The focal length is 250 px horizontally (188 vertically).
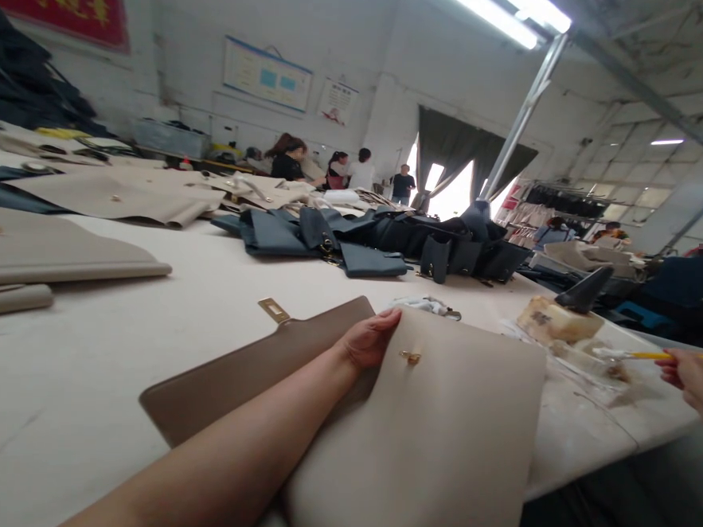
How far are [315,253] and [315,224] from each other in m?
0.122

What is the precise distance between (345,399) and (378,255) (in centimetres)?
53.4

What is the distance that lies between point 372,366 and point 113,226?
856 millimetres

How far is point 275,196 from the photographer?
1.214 meters

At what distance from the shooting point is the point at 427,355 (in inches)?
10.06

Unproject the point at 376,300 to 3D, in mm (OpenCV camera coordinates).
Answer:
(51, 100, 508)

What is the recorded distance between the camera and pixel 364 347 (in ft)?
1.063

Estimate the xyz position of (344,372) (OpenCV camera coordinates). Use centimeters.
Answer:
(-0.7, 16.7, 29.8)

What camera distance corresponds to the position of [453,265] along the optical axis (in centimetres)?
80.8

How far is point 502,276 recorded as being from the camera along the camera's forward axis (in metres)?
0.826

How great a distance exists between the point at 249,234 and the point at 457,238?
2.064 ft

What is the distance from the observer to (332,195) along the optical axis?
1726 mm

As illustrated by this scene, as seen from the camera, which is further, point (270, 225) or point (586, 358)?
point (270, 225)

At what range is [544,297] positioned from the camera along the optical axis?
0.505 m

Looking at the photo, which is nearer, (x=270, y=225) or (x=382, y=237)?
(x=270, y=225)

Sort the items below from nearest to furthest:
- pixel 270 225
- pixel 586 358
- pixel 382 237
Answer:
pixel 586 358
pixel 270 225
pixel 382 237

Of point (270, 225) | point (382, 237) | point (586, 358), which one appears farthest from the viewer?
point (382, 237)

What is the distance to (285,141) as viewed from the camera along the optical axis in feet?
8.448

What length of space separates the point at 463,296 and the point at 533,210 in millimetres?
6190

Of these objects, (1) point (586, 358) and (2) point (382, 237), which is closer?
(1) point (586, 358)

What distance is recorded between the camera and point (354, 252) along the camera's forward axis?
782 millimetres

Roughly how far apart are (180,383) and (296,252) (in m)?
0.533

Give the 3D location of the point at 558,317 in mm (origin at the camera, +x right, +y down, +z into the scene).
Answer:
(423, 148, 444)
